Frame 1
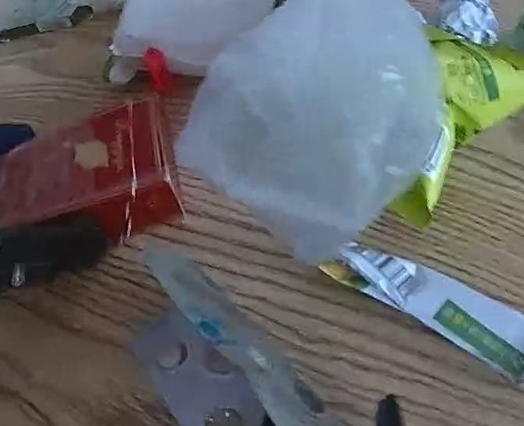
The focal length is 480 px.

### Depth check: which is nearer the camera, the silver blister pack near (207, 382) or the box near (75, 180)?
The silver blister pack.

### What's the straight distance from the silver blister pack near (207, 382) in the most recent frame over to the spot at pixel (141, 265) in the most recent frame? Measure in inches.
2.1 in.

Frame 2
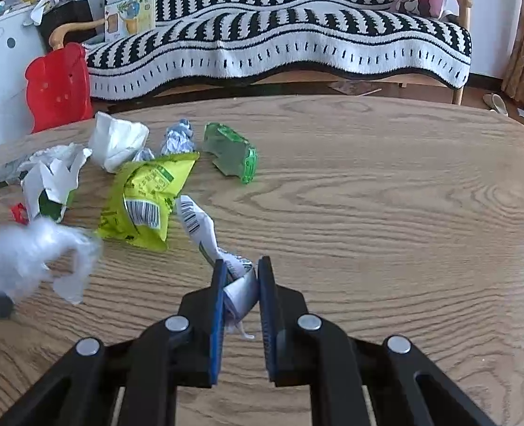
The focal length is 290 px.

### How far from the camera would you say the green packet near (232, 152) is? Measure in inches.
9.7 in.

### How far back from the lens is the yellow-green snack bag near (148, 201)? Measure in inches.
7.6 in.

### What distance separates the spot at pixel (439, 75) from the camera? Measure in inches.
30.6 in.

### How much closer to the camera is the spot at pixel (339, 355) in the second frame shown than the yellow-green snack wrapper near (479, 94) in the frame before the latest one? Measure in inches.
3.1 in.

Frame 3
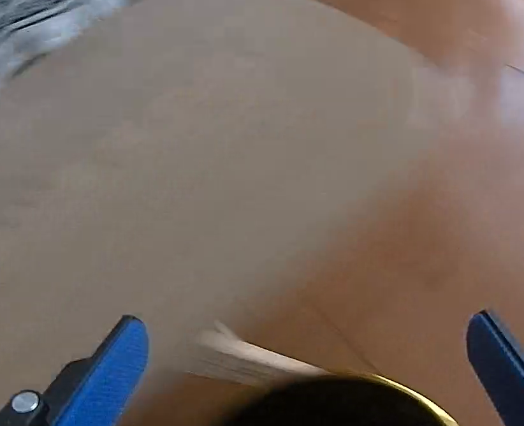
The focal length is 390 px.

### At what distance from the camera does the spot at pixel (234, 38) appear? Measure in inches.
12.2 in.

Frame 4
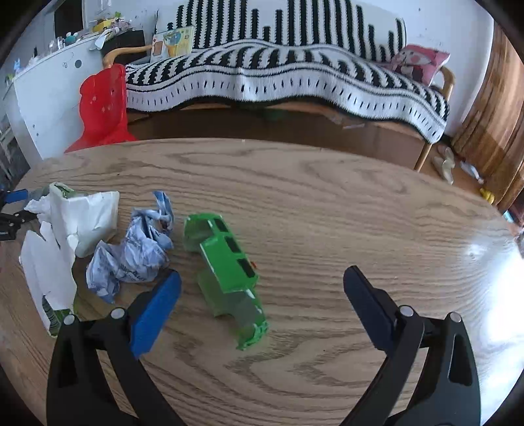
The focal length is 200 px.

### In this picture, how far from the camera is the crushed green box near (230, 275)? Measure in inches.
3.6 in.

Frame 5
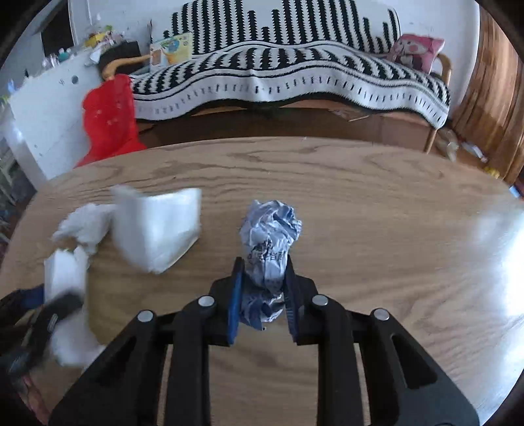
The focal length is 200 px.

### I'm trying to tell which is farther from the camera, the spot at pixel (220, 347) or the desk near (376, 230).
The desk near (376, 230).

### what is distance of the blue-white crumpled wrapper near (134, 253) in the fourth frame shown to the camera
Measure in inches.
3.9 in.

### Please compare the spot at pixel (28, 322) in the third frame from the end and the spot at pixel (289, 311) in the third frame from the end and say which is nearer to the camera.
The spot at pixel (28, 322) in the third frame from the end.

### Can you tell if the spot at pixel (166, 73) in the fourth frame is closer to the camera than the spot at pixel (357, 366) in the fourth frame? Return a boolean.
False

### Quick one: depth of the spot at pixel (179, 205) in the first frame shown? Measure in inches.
6.9 in.

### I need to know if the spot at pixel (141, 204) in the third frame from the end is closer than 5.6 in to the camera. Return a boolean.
False

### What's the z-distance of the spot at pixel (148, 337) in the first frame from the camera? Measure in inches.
5.9 in.

